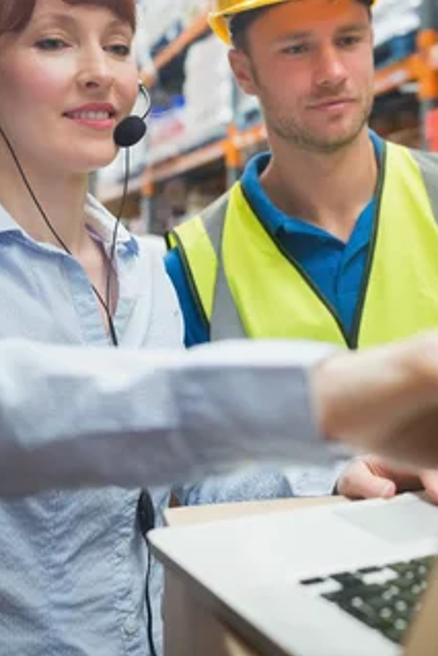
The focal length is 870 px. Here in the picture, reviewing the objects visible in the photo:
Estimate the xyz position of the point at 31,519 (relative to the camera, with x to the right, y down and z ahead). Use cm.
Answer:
(-22, 22, 106)

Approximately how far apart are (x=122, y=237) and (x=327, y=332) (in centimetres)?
70

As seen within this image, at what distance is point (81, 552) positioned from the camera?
3.56 feet

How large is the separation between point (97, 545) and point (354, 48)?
56.4 inches

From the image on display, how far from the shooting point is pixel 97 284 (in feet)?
4.41

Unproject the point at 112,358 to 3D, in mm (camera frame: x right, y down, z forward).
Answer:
(-73, 20, 614)

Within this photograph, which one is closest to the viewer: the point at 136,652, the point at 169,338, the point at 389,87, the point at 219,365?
the point at 219,365

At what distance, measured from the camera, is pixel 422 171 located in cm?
208

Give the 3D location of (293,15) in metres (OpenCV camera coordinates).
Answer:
(0.18, -0.77, 2.07)

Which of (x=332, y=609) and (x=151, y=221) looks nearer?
(x=332, y=609)

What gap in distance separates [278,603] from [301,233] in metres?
1.43

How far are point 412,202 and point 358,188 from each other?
138 mm

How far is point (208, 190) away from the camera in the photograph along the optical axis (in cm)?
744

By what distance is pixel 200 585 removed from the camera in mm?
693

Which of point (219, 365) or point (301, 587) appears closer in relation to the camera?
point (219, 365)

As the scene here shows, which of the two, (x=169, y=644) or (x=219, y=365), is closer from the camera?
(x=219, y=365)

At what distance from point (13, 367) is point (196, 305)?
4.54 ft

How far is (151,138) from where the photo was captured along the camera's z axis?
7026 mm

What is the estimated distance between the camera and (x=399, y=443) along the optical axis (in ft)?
1.86

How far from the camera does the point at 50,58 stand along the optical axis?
121 centimetres

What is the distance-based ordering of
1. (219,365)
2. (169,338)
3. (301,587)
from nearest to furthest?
(219,365) < (301,587) < (169,338)

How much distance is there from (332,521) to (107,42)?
80 centimetres

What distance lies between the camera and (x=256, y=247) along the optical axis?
2020 millimetres
